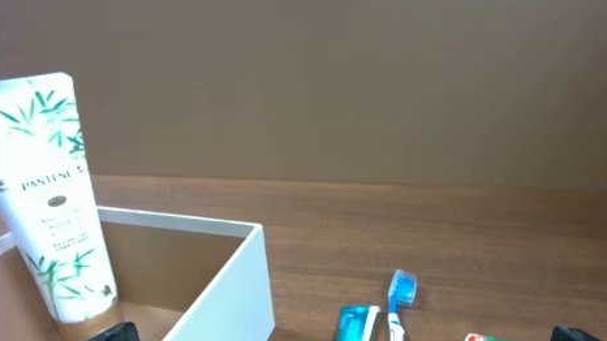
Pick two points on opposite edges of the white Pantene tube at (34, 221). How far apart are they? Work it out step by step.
Real span ≈ 18.3 cm
Opposite edges: (4, 81), (55, 319)
Span in pixels = sqrt((55 - 4)^2 + (319 - 81)^2) = 243 px
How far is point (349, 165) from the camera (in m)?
0.629
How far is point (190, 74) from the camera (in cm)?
58.9
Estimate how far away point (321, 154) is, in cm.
62.5
